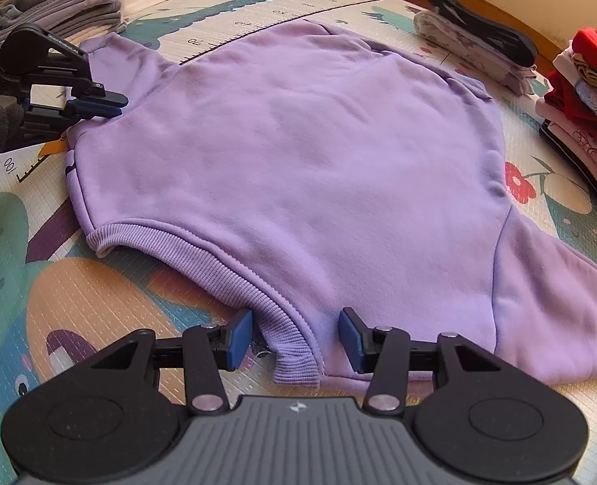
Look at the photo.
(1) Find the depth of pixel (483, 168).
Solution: 24 centimeters
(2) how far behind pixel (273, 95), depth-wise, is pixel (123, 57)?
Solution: 5 centimeters
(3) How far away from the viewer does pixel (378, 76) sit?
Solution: 29 centimeters
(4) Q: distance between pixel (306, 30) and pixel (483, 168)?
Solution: 30 centimeters
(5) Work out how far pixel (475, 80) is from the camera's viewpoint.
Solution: 34 centimeters
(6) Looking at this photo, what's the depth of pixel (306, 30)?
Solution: 35 centimeters
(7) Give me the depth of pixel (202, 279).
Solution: 16 centimeters
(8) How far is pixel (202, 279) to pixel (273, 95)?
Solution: 19 centimeters
